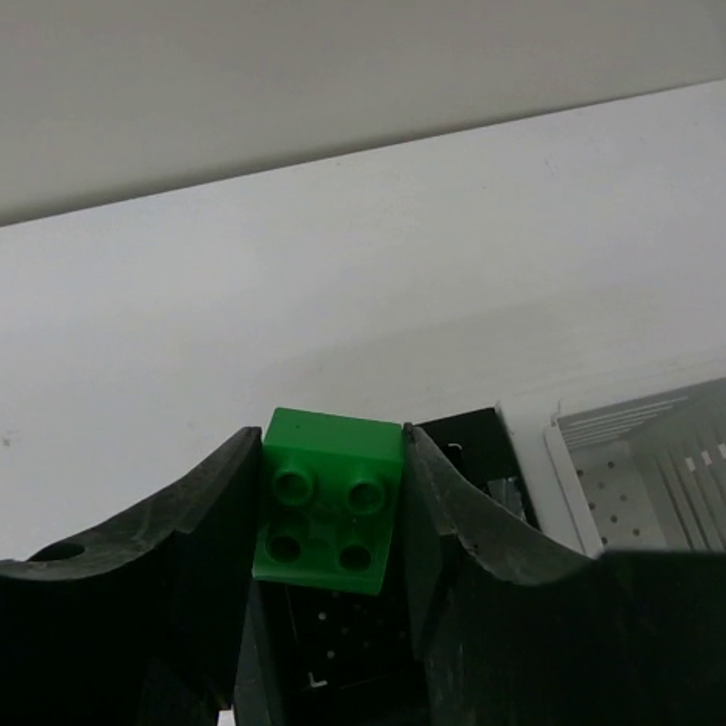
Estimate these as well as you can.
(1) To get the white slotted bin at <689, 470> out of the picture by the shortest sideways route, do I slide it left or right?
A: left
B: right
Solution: B: right
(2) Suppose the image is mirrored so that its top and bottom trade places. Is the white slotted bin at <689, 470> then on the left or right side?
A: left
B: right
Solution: B: right
